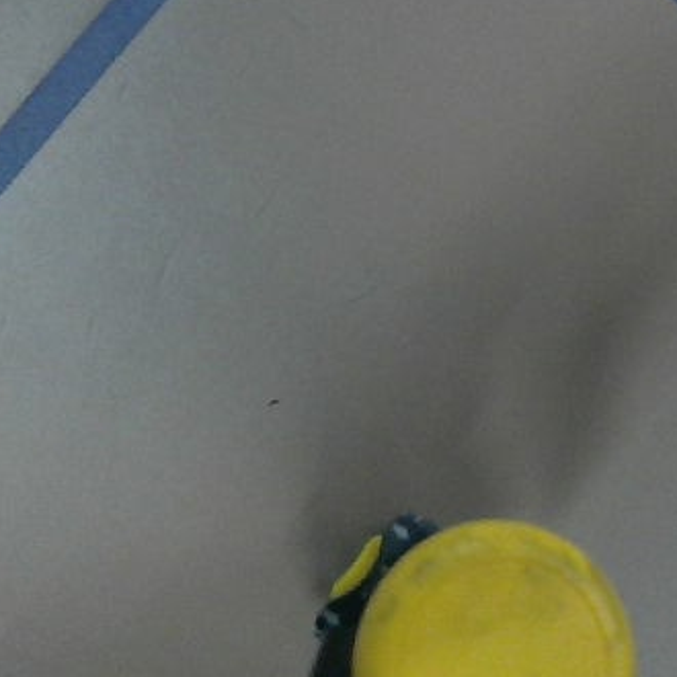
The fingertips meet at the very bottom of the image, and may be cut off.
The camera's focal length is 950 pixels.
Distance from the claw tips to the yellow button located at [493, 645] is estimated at 0.03 meters.
